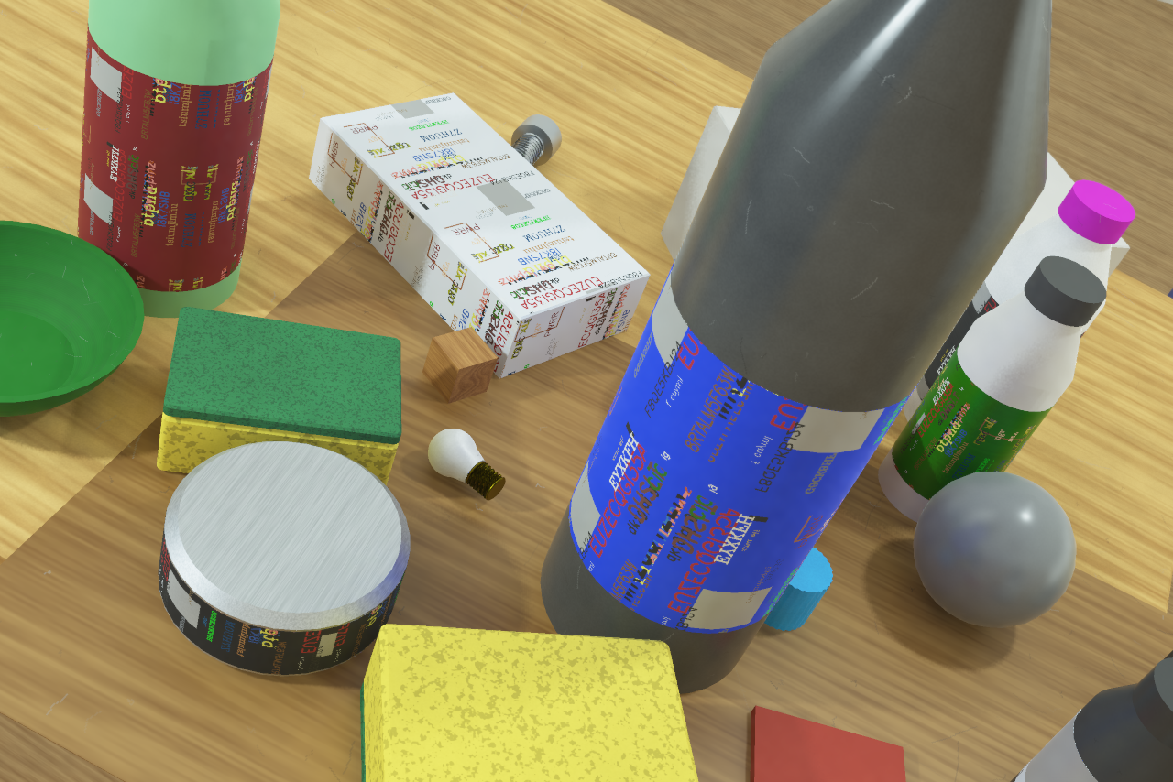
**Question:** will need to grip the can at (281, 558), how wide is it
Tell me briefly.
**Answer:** Something like 8.1 cm.

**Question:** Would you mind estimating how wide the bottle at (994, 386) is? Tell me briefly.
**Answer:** About 4.7 cm across.

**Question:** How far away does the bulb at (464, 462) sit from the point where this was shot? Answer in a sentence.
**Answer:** It's about 52.8 cm away.

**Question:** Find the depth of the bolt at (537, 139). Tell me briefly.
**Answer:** About 71.4 cm.

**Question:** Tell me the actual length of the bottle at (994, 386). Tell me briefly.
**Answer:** Somewhere around 13.9 cm.

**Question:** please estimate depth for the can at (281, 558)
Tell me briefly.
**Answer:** Maybe 44.3 cm.

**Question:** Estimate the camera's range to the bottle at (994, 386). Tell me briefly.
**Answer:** Somewhere near 55.4 cm.

